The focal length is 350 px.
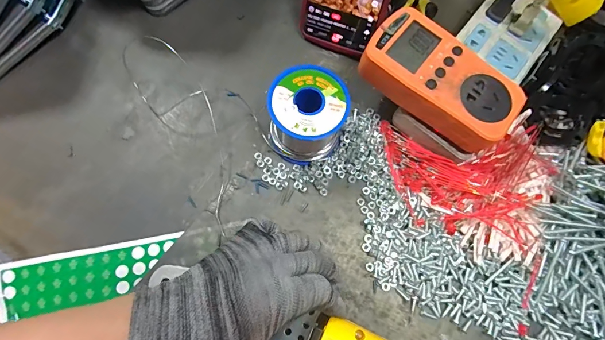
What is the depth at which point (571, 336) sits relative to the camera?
0.286 metres

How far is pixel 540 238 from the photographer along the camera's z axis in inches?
11.62

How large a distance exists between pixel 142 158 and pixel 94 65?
118mm

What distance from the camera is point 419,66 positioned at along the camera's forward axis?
0.914ft

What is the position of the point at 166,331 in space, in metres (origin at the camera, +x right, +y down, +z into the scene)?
(-0.081, 0.096, 0.208)

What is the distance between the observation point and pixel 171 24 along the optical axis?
382mm

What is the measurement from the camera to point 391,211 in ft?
1.023

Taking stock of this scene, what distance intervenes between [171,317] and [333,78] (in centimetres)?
21.2

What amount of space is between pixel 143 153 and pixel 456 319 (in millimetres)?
314

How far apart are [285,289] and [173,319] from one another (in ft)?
0.230

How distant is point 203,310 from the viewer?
0.212 m

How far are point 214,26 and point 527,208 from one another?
1.172 ft

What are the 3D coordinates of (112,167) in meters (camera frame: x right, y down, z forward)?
(-0.176, -0.002, 0.322)

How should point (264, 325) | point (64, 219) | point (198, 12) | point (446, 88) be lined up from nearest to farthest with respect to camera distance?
1. point (264, 325)
2. point (446, 88)
3. point (64, 219)
4. point (198, 12)

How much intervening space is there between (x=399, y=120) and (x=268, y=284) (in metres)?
0.195

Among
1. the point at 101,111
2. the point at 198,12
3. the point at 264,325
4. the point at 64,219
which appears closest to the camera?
the point at 264,325

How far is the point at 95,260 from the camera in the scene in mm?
294

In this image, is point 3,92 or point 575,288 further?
point 3,92

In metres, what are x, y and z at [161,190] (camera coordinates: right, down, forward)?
(-0.129, 0.019, 0.318)

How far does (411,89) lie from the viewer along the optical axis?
0.274m

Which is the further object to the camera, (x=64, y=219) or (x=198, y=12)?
(x=198, y=12)

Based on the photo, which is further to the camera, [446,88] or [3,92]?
[3,92]

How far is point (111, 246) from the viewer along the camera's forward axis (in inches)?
11.75
